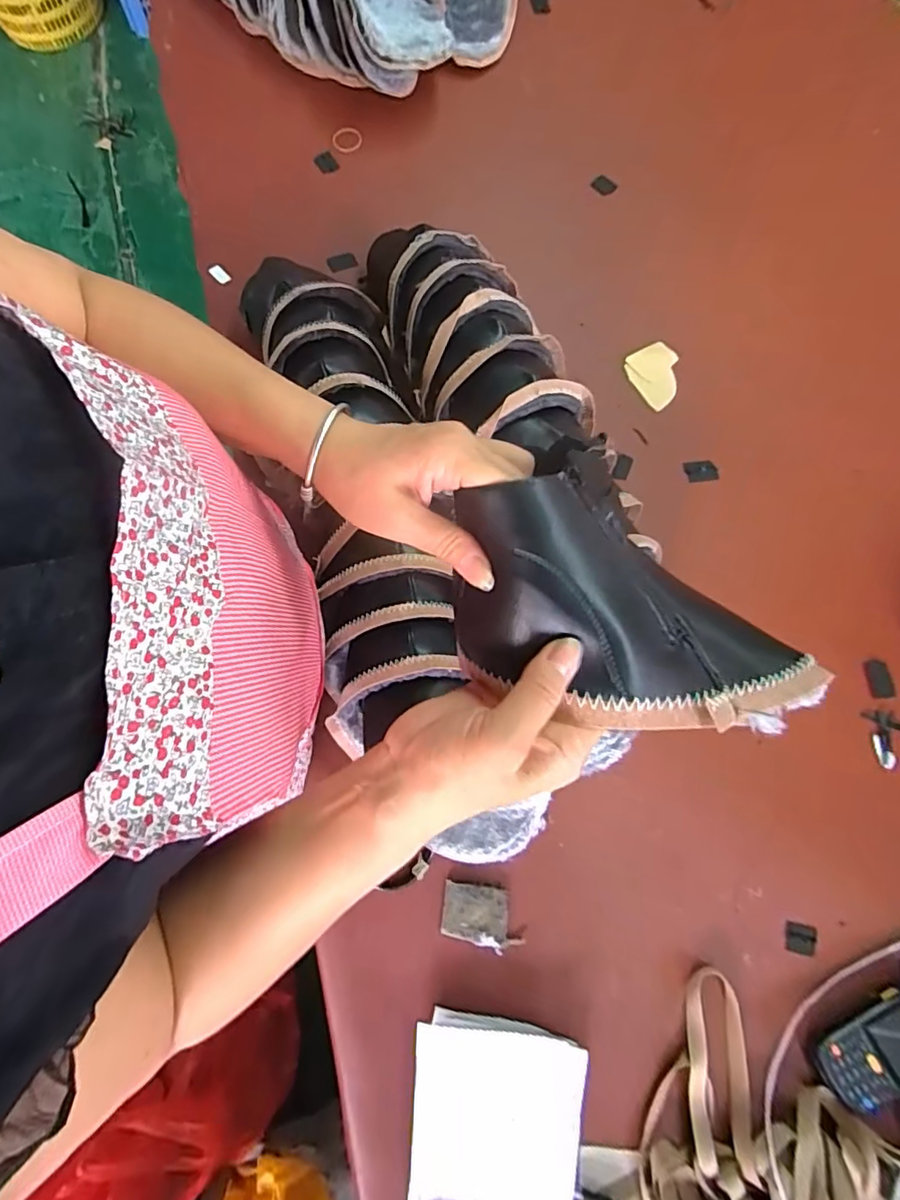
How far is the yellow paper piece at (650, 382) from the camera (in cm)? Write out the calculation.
Edges: (656, 342), (656, 413)
Real size ~ 9.9 cm
Size in pixels = 413 - 342 = 71 px
Focal length ~ 560 px
Distance from the camera = focal length * real size / size in pixels = 560 * 9.9 / 71 = 78.1 cm
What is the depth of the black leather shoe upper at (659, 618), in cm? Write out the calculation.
Edges: (456, 492), (771, 723)
Real size ~ 22.1 cm
Size in pixels = sqrt((771 - 456)**2 + (723 - 492)**2) = 391 px
Distance from the camera = focal length * real size / size in pixels = 560 * 22.1 / 391 = 31.7 cm
